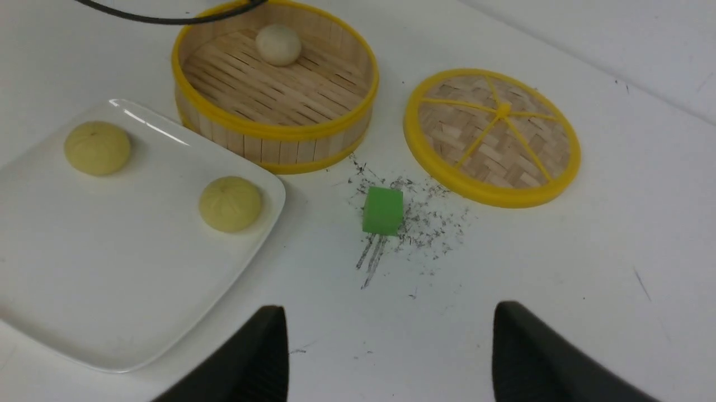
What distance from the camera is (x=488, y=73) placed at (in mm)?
675

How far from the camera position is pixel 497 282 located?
508mm

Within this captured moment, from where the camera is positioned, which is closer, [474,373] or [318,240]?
[474,373]

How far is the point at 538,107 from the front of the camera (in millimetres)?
644

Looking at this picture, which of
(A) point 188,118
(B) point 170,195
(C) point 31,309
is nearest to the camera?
(C) point 31,309

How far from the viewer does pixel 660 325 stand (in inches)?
20.08

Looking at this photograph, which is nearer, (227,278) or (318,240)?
(227,278)

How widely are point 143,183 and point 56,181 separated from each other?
7.7 cm

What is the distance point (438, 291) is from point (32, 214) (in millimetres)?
379

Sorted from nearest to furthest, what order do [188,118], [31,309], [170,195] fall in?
1. [31,309]
2. [170,195]
3. [188,118]

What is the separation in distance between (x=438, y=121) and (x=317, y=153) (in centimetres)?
15.9

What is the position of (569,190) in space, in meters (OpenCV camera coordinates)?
(0.238, -0.023, 0.603)

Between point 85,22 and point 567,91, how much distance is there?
63.9 cm

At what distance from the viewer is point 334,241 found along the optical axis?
50.3 cm

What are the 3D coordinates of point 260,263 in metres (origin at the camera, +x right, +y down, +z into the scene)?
(-0.101, 0.050, 0.475)

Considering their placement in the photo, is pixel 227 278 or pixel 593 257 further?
pixel 593 257

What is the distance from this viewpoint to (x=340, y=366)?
42.9cm

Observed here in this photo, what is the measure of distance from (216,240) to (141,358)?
121 millimetres

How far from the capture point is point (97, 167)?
18.75 inches

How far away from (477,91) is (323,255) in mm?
301

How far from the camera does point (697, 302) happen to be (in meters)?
0.535

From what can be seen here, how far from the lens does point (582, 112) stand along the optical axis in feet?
2.290

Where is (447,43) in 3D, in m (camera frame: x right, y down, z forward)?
(0.114, -0.242, 0.739)
